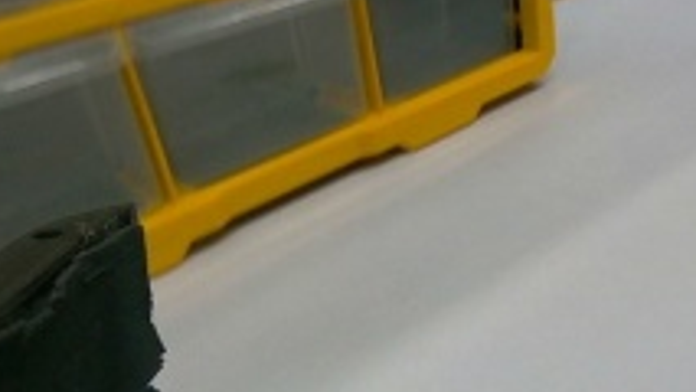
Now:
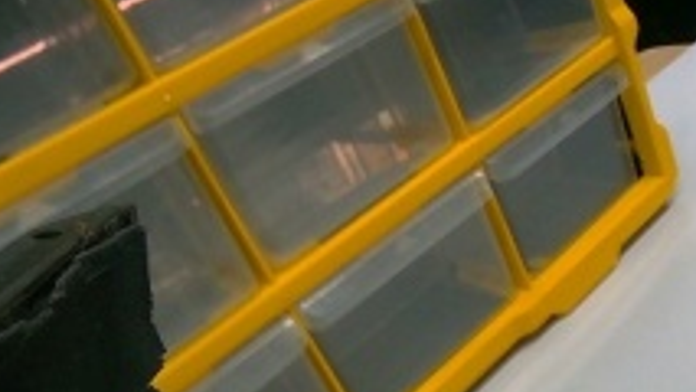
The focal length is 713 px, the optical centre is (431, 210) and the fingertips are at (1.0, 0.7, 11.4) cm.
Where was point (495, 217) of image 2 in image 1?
[361, 23]
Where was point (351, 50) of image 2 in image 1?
out of view
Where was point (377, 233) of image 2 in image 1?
out of view
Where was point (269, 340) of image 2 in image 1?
[84, 46]
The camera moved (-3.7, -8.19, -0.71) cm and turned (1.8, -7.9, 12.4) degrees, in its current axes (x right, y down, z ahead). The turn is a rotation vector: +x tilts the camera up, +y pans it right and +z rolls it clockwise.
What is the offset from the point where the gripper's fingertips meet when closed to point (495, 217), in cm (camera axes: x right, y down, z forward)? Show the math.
Match in image 1: (361, 23)
Lens distortion: small
Without the rotation = (361, 23) rotated by (-1.8, 7.9, -12.4) degrees = (423, 56)
Disparity in y = 56 - 217 = -161 px
Pixels from centre = 56 - 210 = -154 px
Depth = (focal length × move down - pixels from centre × move ahead) / disparity = (713 × (-8.19) - (-154) × (-0.71)) / (-161) = (-5839.47 - 109.34) / (-161) = -5948.81 / (-161) = 36.9 cm
Right of the camera = (x - centre x) × depth / focal length = (495 - 431) × 36.9 / 713 = 3.3 cm
Down from the camera = (y - centre y) × depth / focal length = (217 - 210) × 36.9 / 713 = 0.4 cm
From the fingertips = (right, down, depth) - fingertips = (3.3, 0.4, 36.9) - (1.0, 0.7, 11.4) = (2.3, -0.3, 25.5) cm
Between the fingers? no
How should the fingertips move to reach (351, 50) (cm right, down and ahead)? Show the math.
Match in image 1: out of view, so can't triangulate
Depth by eye ≈ 30.4 cm
Right of the camera = (x - centre x) × depth / focal length = (351 - 431) × 30.4 / 713 = -3.4 cm
Down from the camera = (y - centre y) × depth / focal length = (50 - 210) × 30.4 / 713 = -6.8 cm
From the fingertips = (right, down, depth) - fingertips = (-3.4, -6.8, 30.4) - (1.0, 0.7, 11.4) = (-4.4, -7.5, 19.0) cm
Between the fingers? no
